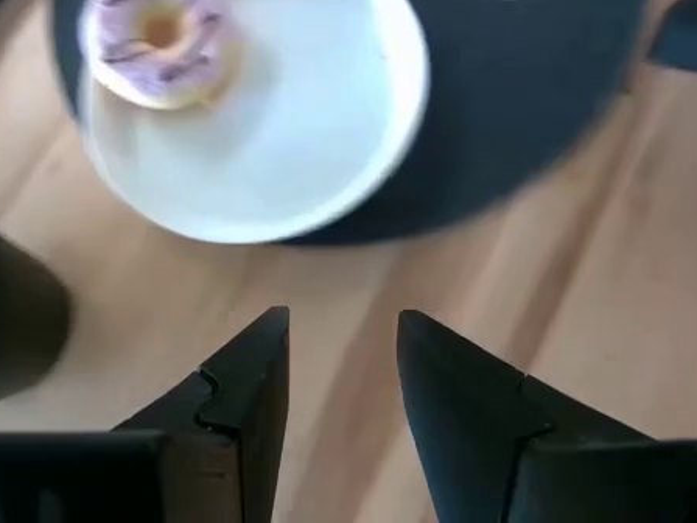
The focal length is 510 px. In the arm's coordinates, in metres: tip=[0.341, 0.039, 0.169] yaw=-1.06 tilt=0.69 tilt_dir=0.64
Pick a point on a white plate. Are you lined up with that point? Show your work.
White plate: at (304, 134)
Going straight down, the gripper lands at: (360, 385)
Error right in the picture ≈ -0.028 m
Error up in the picture ≈ 0.138 m
Picture right, in the arm's axes = (cos(yaw), sin(yaw)) = (cos(-1.06), sin(-1.06)) = (0.489, -0.872)
Picture up, in the arm's axes = (-sin(yaw), cos(yaw)) = (0.872, 0.489)
Move = error right · picture right + error up · picture up = -0.028 · (0.489, -0.872) + 0.138 · (0.872, 0.489) = (0.107, 0.092) m
New position = tip + move = (0.341, 0.039) + (0.107, 0.092) = (0.448, 0.131) m
Length of the move = √(0.107² + 0.092²) = 0.141 m
Lined up (within 0.02 m)? 0.141 ≥ 0.02, so no
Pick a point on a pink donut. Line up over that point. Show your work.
Pink donut: at (162, 33)
Going straight down, the gripper lands at: (360, 385)
Error right in the picture ≈ -0.102 m
Error up in the picture ≈ 0.184 m
Picture right, in the arm's axes = (cos(yaw), sin(yaw)) = (cos(-1.06), sin(-1.06)) = (0.489, -0.872)
Picture up, in the arm's axes = (-sin(yaw), cos(yaw)) = (0.872, 0.489)
Move = error right · picture right + error up · picture up = -0.102 · (0.489, -0.872) + 0.184 · (0.872, 0.489) = (0.111, 0.179) m
New position = tip + move = (0.341, 0.039) + (0.111, 0.179) = (0.452, 0.218) m
Length of the move = √(0.111² + 0.179²) = 0.211 m
Already lined up (within 0.02 m)? 0.211 ≥ 0.02, so no
